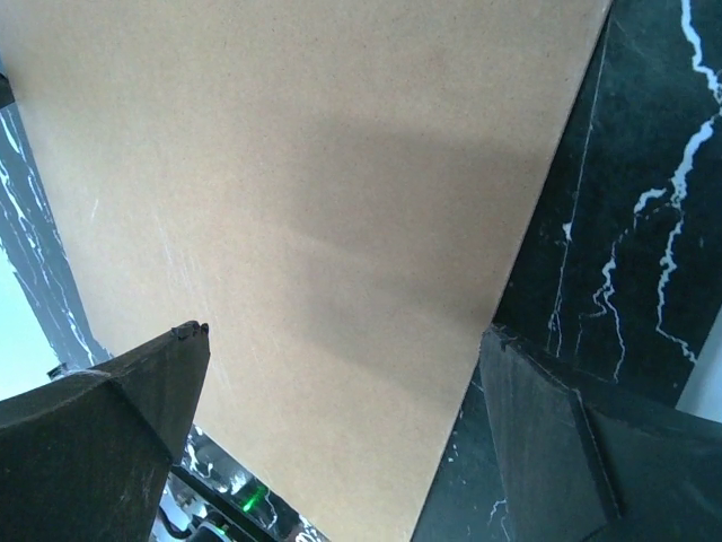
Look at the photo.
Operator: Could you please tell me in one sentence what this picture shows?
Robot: It shows a close view from a gripper, with two dark fingers in front of a plain tan board lying on a dark, marble-patterned surface.
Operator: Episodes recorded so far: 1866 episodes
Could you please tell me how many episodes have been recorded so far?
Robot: 1866 episodes
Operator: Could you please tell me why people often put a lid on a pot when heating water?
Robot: A lid keeps heat and steam in, so the water boils sooner.
Operator: From the tips of the fingers, how far forward along the approach axis is the board seen at x=316, y=226? Answer in mm. Just the number.
Robot: 49
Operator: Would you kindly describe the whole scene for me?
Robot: A flat, light brown board fills much of the view, with soft shadows across its surface. Beneath and around it is a dark surface with white, marble-like veins, and a bright area shows at the left edge. Two dark gripper fingers reach in from the lower corners, and a small green glow is visible near the bottom left.
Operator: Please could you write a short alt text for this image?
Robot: Two dark gripper fingers over a tan board on a black surface with white veining.
